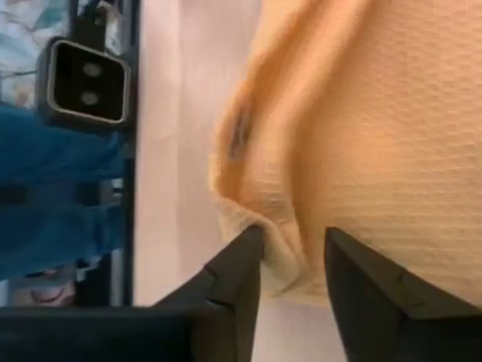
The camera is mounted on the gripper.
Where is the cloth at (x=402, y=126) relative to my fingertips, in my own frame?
right by 3.4cm / up by 3.6cm / forward by 0.8cm
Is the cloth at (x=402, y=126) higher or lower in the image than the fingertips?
higher
